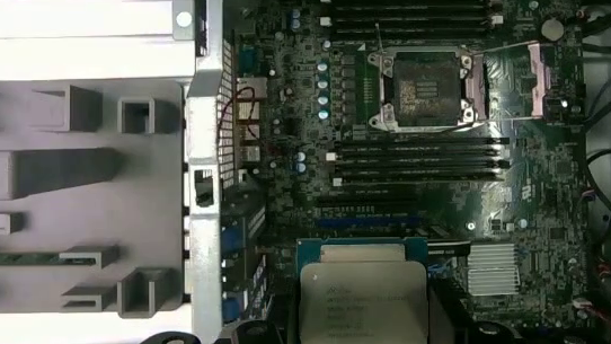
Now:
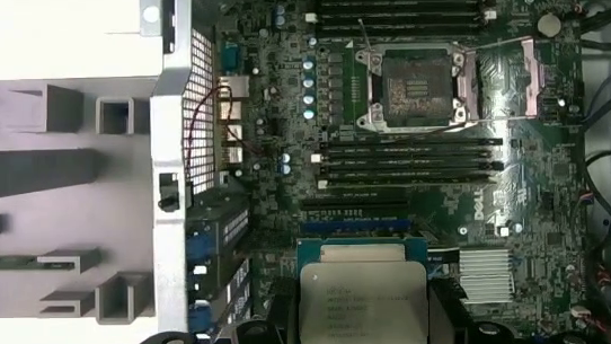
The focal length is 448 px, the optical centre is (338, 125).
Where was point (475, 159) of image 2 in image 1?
[482, 158]
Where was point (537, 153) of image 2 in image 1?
[540, 152]
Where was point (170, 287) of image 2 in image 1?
[205, 278]
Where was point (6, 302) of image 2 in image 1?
[27, 298]
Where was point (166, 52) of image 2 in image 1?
[198, 55]
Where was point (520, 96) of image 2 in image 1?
[525, 97]
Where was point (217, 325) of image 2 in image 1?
[243, 315]
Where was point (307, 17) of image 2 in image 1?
[321, 21]
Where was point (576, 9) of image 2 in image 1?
[578, 14]
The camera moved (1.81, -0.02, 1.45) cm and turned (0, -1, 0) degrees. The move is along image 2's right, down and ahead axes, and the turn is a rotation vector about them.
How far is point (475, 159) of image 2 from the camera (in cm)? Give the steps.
In image 1: (482, 158)
Lens distortion: small
Corrected for the turn = (482, 158) rotated by (0, 1, 0) degrees = (491, 158)
Parallax in x = 491 - 475 = 16 px
Pixels from centre = 491 - 338 = 153 px
Depth = (focal length * move right - pixels from centre * move ahead) / parallax = (448 * 1.81 - 153 * 1.45) / 16 = (810.88 - 221.85) / 16 = 589.03 / 16 = 36.8 cm
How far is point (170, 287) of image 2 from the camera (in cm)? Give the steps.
In image 1: (205, 278)
Lens distortion: small
Corrected for the turn = (205, 278) rotated by (0, 1, 0) degrees = (213, 277)
Parallax in x = 213 - 170 = 43 px
Pixels from centre = 213 - 338 = -125 px
Depth = (focal length * move right - pixels from centre * move ahead) / parallax = (448 * 1.81 - (-125) * 1.45) / 43 = (810.88 - (-181.25)) / 43 = 992.13 / 43 = 23.1 cm
